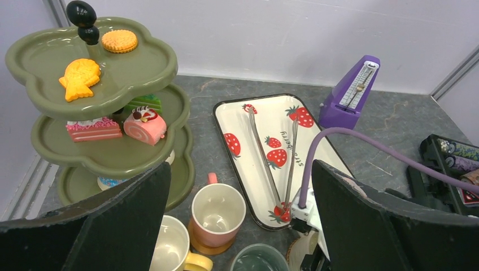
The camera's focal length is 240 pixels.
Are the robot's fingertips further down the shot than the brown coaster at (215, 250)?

No.

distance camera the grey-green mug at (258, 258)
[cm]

The depth is 40.5 centimeters.

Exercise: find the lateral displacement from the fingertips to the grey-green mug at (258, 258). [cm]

2.7 centimeters right, more or less.

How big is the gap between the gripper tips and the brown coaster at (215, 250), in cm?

My estimate: 32.6 centimeters.

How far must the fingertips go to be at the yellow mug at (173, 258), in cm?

About 28.6 centimeters from the yellow mug at (173, 258).

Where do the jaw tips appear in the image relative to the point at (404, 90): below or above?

The jaw tips appear below the point at (404, 90) in the image.

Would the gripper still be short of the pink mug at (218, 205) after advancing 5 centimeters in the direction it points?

Yes.

